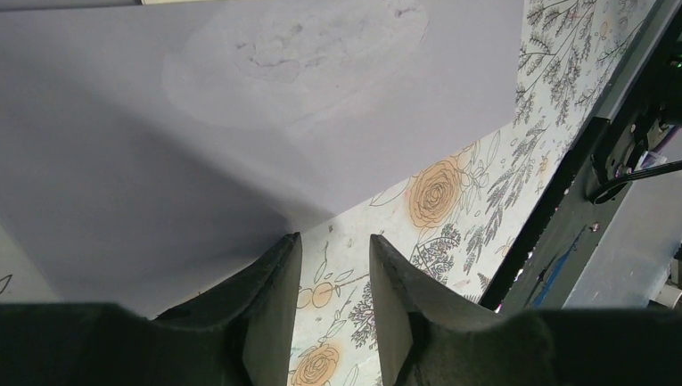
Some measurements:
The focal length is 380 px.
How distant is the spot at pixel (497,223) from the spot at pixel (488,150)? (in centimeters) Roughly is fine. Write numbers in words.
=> Six centimetres
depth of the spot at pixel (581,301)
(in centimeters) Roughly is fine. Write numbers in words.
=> Forty-one centimetres
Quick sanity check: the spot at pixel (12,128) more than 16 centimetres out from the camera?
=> No
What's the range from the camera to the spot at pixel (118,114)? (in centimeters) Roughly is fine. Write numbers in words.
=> Ten centimetres
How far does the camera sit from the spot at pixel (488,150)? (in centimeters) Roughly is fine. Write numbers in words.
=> Twenty-one centimetres
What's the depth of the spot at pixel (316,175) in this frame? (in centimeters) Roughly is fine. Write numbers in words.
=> Fifteen centimetres
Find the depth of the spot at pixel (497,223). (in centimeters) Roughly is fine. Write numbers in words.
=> Twenty-five centimetres
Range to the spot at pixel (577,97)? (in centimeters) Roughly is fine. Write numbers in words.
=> Twenty-six centimetres
